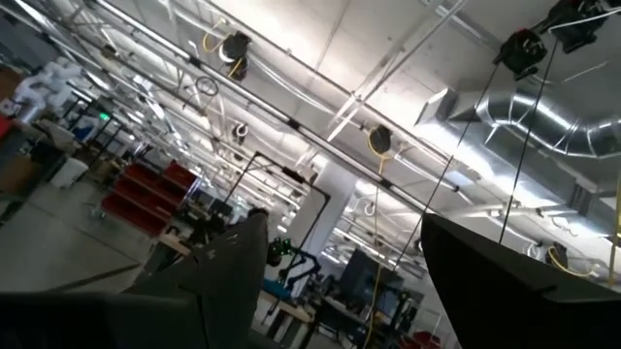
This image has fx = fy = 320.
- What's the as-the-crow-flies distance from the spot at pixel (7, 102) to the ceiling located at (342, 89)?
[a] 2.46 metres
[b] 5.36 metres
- [a]
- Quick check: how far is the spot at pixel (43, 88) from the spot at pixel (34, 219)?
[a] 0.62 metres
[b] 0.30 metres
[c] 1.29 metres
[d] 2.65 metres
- [c]
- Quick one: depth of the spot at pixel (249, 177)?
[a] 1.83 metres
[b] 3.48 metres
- [b]
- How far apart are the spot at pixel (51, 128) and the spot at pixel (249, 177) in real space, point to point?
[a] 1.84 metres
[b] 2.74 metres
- [a]
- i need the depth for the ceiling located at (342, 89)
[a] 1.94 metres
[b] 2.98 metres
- [a]
